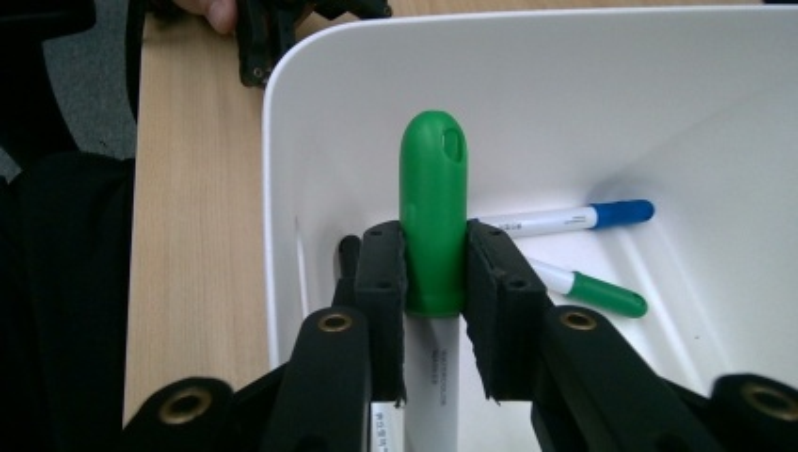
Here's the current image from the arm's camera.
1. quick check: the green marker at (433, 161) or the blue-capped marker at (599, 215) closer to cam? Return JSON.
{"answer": "green marker"}
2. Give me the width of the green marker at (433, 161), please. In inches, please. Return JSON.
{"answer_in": 0.6}
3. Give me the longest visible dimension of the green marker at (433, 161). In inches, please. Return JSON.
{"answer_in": 1.9}
